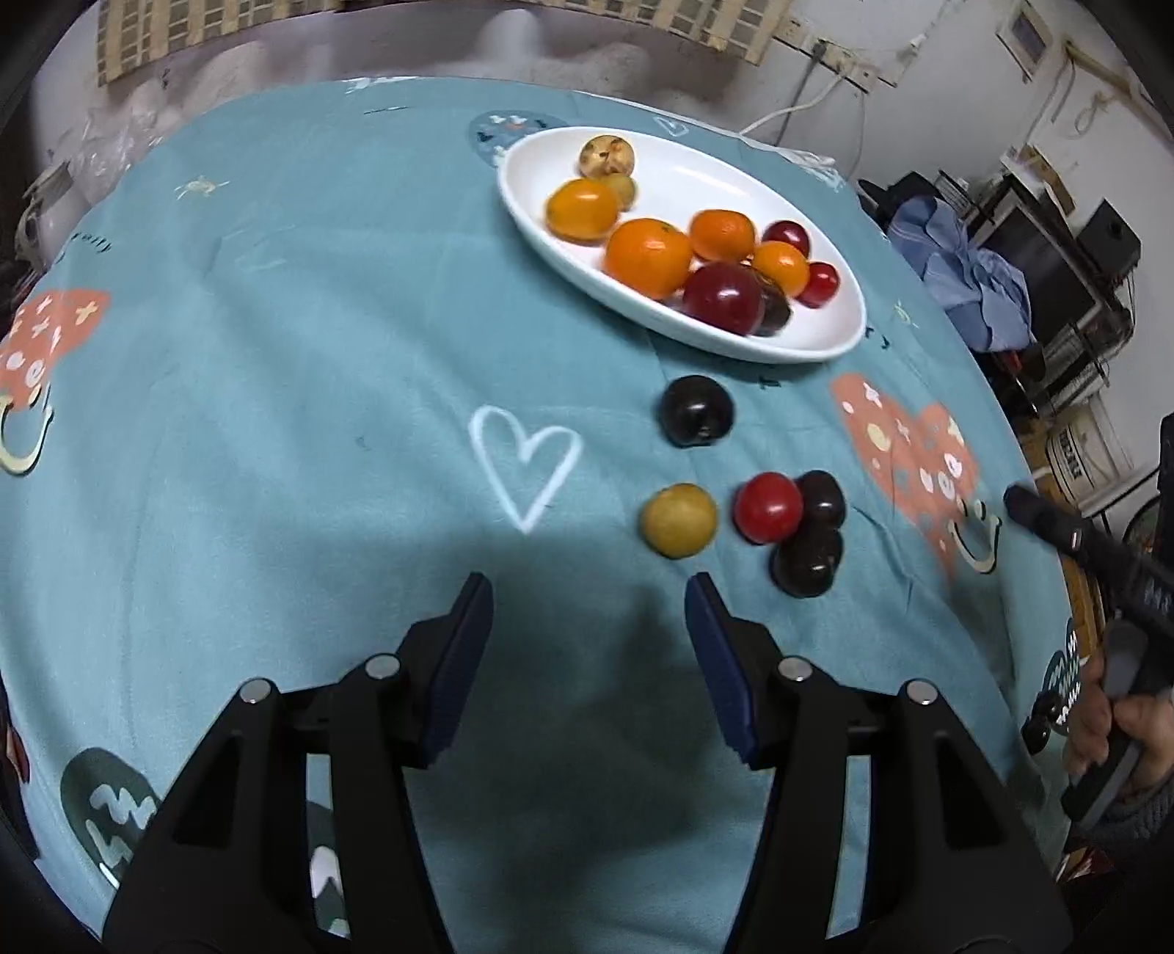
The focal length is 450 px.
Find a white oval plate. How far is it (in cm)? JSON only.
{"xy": [679, 180], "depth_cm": 30.7}
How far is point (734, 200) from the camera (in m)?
0.31
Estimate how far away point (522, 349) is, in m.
0.19
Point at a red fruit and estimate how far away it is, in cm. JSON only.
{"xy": [768, 505], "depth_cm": 16.7}
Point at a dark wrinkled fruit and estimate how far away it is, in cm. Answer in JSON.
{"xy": [695, 412], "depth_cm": 17.9}
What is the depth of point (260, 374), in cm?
15.0
